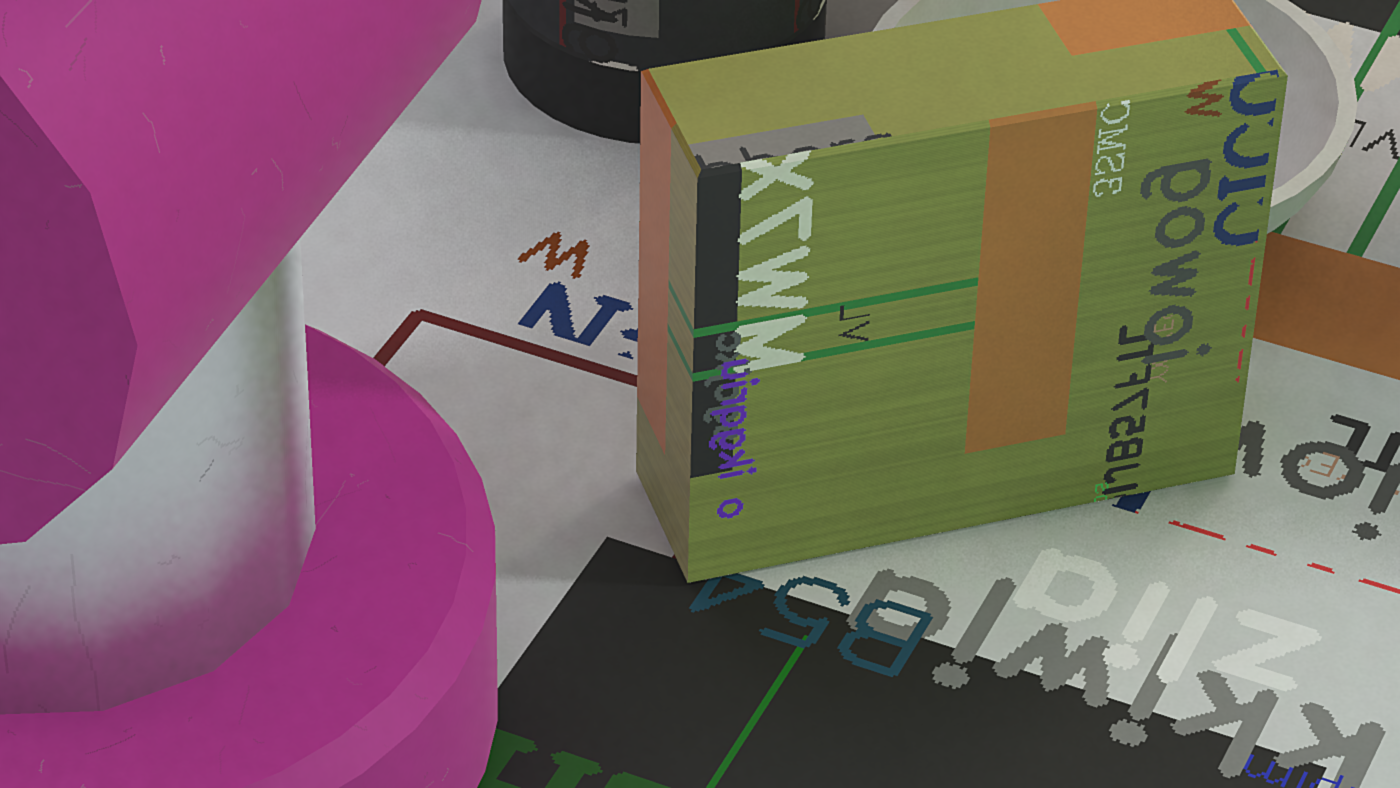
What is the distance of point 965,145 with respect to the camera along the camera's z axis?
0.58 metres

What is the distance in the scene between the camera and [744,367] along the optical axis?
1.960 feet

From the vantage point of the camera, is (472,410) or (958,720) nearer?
(958,720)

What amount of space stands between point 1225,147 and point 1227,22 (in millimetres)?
19

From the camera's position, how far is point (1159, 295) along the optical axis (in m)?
0.61

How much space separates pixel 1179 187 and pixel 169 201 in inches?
7.14

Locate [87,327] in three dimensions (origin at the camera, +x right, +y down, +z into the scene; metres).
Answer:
(-0.069, -0.007, 0.472)

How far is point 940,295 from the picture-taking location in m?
0.60

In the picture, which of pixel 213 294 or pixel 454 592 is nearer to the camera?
pixel 213 294

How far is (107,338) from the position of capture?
47.2 centimetres

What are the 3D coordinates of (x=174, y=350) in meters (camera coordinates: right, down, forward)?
(-0.061, -0.005, 0.487)

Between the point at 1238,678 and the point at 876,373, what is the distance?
0.226ft

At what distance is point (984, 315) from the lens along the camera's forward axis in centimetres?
60.5

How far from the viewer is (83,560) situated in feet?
1.74

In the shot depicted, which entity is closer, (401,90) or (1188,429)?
(401,90)

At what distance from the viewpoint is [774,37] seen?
70.0 cm

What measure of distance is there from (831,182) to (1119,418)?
7.2cm
